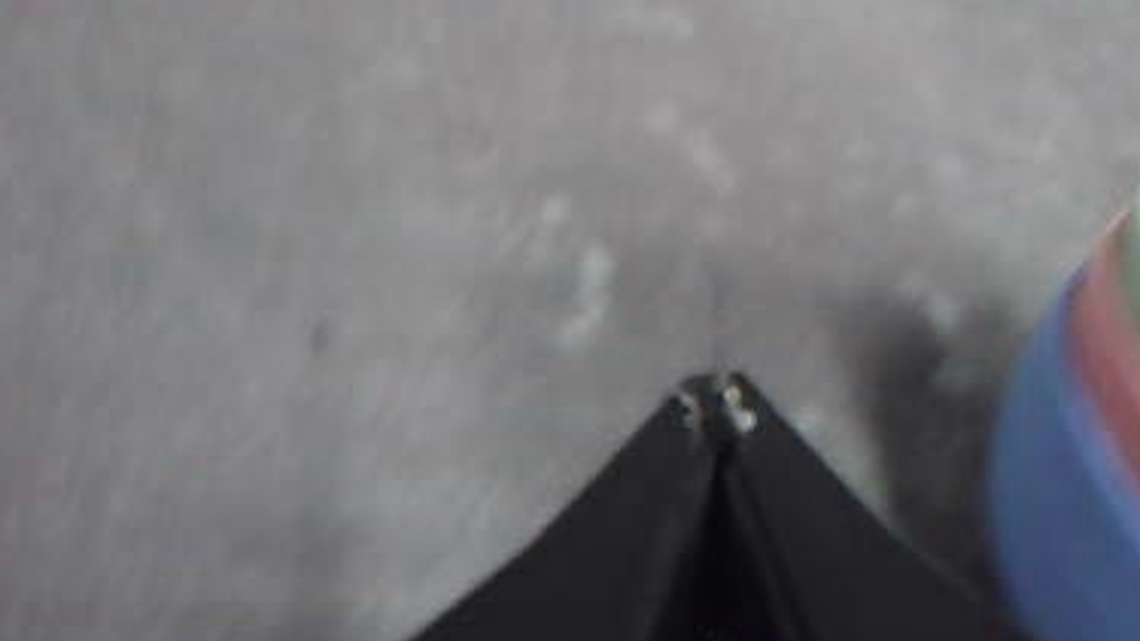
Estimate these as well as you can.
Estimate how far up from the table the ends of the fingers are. 13.6 cm
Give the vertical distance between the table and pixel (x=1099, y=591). 5.2 cm
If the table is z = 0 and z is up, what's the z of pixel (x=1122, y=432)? 7.8 cm
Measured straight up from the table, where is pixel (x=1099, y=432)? 7.2 cm
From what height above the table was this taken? 22.2 cm
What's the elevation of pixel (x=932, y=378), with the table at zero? 0.0 cm
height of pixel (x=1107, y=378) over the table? 8.0 cm
